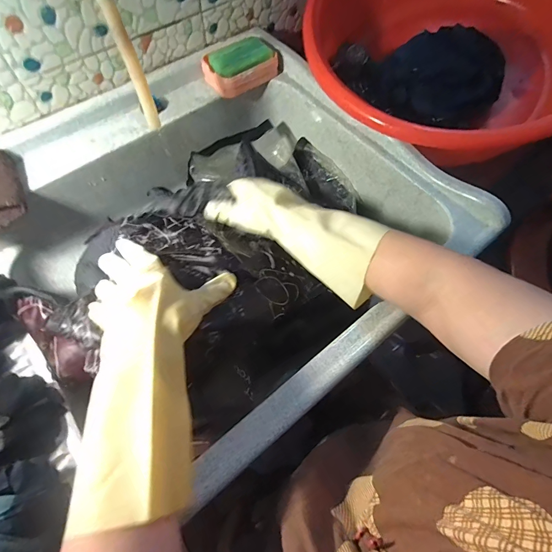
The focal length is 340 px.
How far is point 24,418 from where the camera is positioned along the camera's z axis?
0.361 m

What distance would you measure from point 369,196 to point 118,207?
442mm

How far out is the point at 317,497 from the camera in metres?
0.293

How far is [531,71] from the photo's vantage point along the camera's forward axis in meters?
0.645

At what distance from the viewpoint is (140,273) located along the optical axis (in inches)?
14.17

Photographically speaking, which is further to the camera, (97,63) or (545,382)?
(97,63)

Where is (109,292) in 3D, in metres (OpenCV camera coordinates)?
(-0.186, 0.018, 0.380)

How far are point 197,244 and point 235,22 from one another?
0.444m

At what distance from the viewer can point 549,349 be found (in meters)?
0.222

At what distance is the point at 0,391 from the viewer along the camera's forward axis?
0.362 m

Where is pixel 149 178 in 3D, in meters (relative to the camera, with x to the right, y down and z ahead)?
(-0.220, -0.169, 0.590)

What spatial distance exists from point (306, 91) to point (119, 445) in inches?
22.91

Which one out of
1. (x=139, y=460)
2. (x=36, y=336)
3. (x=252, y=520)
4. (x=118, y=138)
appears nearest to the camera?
(x=139, y=460)

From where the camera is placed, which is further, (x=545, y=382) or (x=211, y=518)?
(x=211, y=518)

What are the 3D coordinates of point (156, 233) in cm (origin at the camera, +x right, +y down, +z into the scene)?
(-15.5, -5.5, 44.1)

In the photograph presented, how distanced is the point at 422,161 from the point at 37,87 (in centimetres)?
56.4

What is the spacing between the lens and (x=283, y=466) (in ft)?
1.720

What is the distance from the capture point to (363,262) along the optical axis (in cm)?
37.6

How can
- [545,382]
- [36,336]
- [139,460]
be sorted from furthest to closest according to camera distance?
1. [36,336]
2. [139,460]
3. [545,382]

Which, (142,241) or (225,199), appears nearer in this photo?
(142,241)

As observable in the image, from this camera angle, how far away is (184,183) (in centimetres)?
63.4

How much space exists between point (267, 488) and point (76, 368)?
31.9cm

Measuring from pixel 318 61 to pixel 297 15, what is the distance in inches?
7.88
